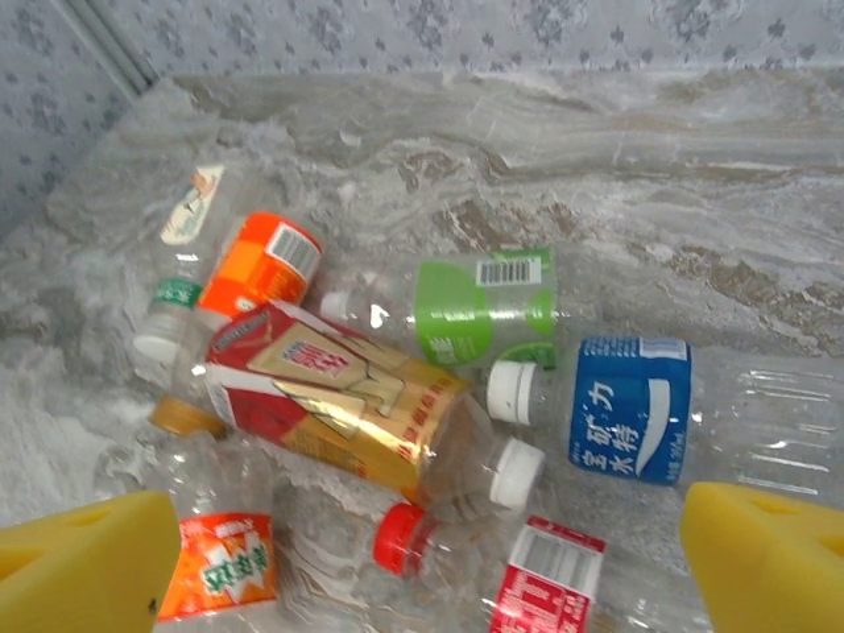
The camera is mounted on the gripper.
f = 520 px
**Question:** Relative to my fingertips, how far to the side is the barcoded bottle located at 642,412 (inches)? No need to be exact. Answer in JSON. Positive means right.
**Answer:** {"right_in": 4}

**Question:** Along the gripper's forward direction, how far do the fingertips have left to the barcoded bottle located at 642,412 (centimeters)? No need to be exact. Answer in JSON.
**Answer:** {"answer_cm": 10}

